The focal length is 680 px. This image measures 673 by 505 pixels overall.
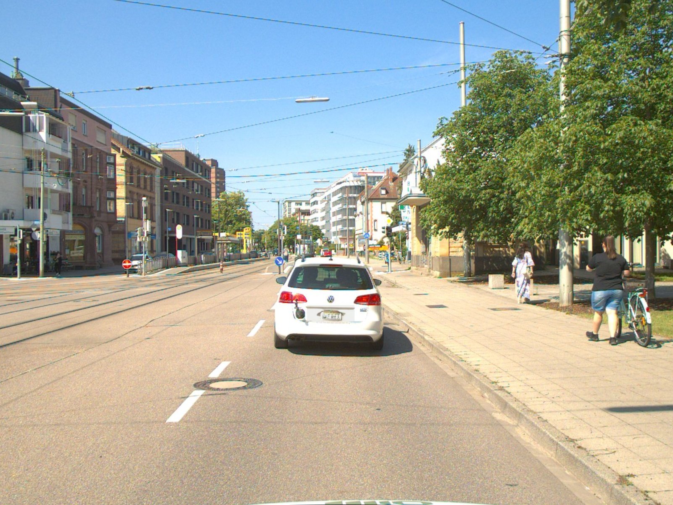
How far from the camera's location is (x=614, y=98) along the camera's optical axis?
16.8 m

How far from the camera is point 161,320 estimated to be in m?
16.0

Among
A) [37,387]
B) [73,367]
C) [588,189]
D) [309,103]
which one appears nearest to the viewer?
[37,387]

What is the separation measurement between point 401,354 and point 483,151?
20885 mm

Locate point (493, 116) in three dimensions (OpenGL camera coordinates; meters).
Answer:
(6.82, 5.62, -29.44)

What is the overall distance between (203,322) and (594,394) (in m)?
10.2

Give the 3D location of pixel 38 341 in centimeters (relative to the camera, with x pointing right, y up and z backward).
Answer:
(-549, -157, -1257)

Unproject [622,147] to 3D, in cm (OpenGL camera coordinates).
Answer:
(664, 233, -1571)

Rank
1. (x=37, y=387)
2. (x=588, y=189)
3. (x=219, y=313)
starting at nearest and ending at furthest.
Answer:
(x=37, y=387)
(x=588, y=189)
(x=219, y=313)

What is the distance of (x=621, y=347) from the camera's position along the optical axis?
9648 mm

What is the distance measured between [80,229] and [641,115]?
53.7 m

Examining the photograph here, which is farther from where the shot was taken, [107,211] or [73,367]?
[107,211]

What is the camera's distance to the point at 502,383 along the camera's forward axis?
7.52m

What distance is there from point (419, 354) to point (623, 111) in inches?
403

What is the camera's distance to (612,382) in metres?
7.34

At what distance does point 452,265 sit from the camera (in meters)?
35.9

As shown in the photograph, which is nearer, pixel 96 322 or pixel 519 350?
pixel 519 350

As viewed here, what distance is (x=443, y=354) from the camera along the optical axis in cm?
1031

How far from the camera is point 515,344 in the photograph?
10494 mm

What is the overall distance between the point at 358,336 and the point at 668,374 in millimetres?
4023

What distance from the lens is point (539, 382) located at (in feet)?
24.8

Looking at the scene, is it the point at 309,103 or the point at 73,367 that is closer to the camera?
the point at 73,367

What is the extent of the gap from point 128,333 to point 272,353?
182 inches
